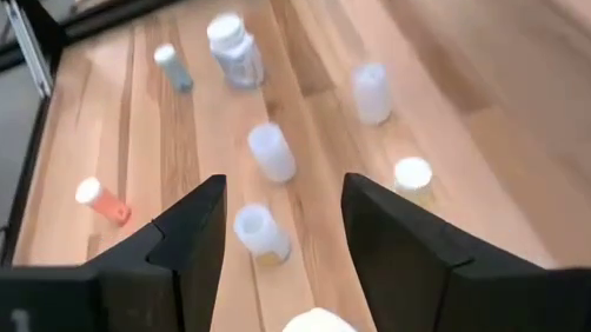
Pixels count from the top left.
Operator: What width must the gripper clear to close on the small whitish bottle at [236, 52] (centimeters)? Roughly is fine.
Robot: 5 cm.
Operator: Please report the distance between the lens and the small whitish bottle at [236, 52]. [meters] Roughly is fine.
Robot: 0.42 m.
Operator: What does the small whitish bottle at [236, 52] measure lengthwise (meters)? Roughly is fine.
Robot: 0.09 m.
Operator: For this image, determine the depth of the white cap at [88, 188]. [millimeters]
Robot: 370 mm.
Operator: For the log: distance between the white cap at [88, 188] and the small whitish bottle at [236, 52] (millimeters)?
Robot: 208 mm.
